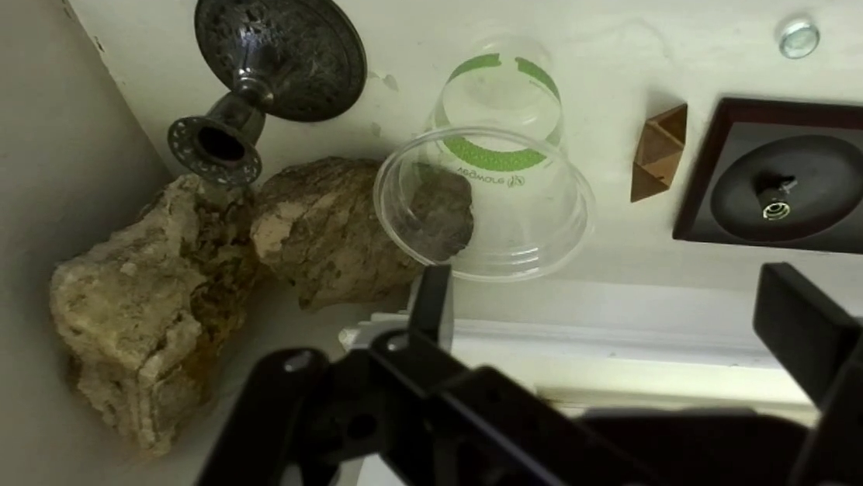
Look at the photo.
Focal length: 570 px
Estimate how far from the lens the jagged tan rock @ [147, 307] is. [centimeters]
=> That's 31.1 centimeters.
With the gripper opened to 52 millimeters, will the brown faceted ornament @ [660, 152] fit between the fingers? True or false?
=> True.
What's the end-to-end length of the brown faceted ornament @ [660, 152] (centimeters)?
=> Around 5.8 centimeters long.
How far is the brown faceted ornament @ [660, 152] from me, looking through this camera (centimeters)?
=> Depth: 32.4 centimeters.
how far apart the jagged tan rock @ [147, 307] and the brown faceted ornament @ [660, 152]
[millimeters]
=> It comes to 297 millimeters.
